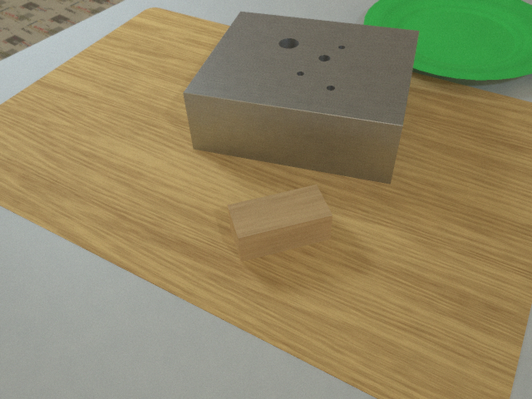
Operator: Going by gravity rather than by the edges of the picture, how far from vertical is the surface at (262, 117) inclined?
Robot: Roughly 0 degrees.
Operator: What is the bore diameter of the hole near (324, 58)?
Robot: Roughly 1.1 centimeters.
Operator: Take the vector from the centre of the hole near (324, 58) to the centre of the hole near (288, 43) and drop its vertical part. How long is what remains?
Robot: Roughly 4.1 centimeters.
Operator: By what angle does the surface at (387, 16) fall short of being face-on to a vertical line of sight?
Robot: Roughly 12 degrees.
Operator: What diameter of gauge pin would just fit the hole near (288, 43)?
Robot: Roughly 1.9 centimeters.
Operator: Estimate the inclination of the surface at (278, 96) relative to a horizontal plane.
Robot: Roughly 0 degrees.
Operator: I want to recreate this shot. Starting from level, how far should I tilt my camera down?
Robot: Roughly 47 degrees.
